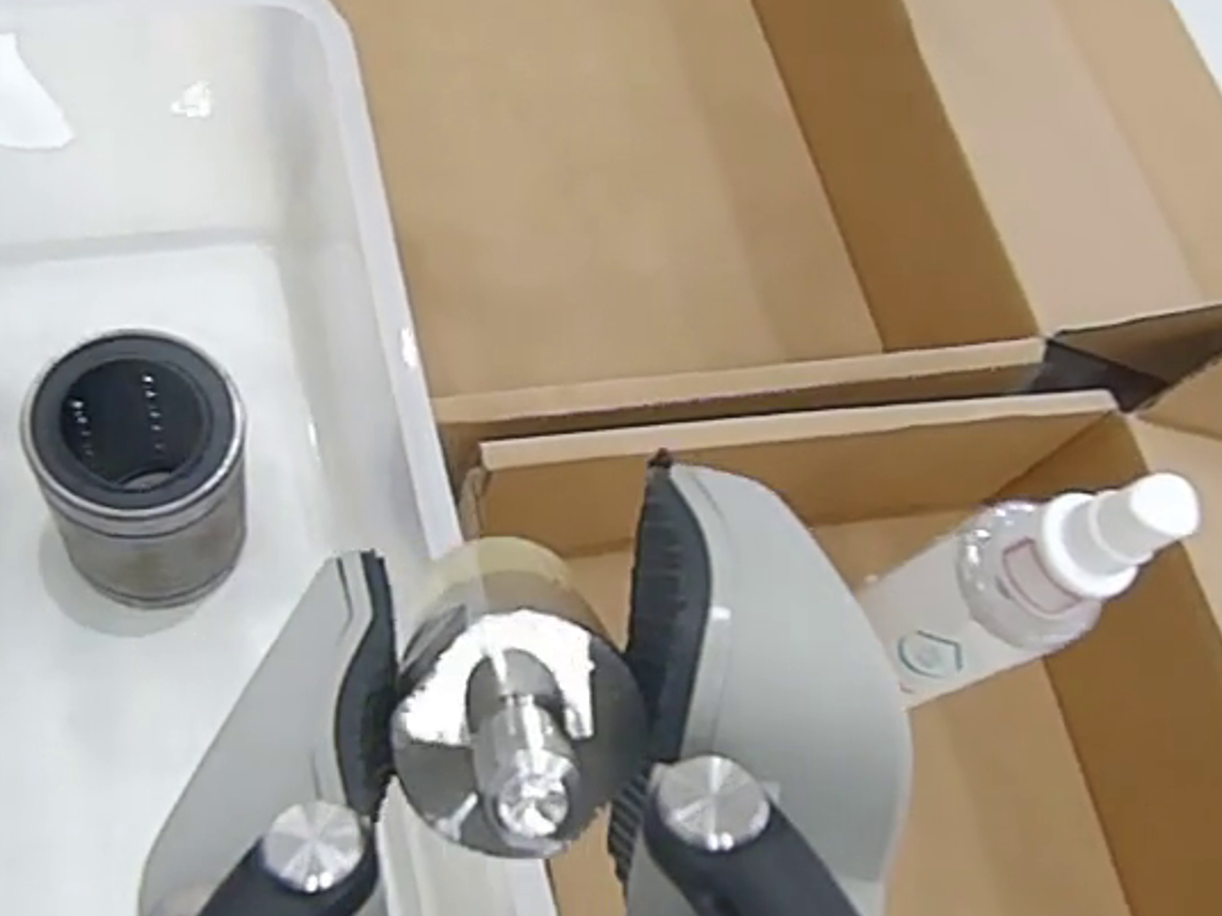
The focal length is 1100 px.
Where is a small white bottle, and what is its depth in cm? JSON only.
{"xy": [1019, 581], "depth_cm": 26.6}
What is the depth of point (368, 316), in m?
0.272
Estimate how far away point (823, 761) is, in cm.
10.0
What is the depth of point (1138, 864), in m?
0.351
